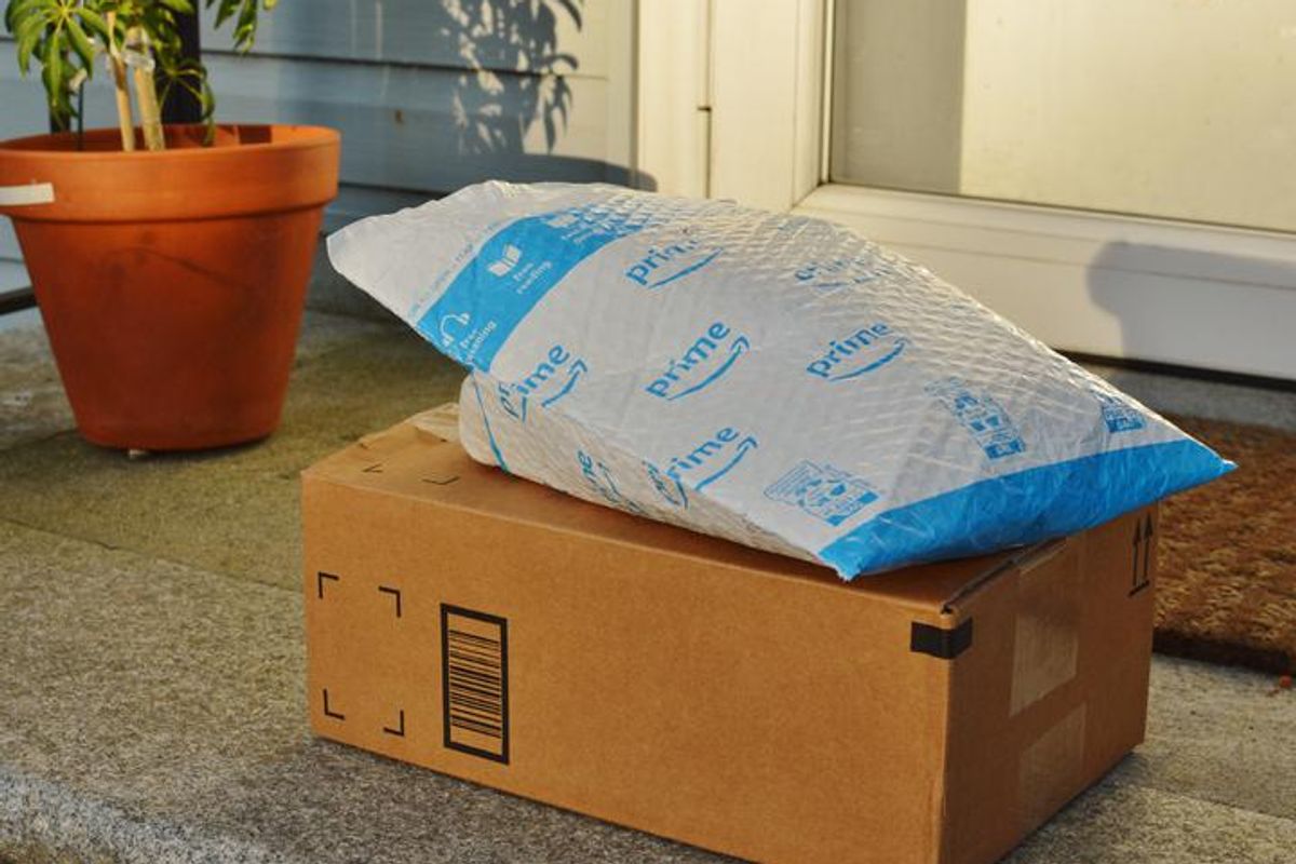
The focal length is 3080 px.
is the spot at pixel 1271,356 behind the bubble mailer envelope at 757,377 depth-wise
yes
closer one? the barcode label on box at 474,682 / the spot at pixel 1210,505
the barcode label on box at 474,682
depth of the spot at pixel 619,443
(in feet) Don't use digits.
five feet
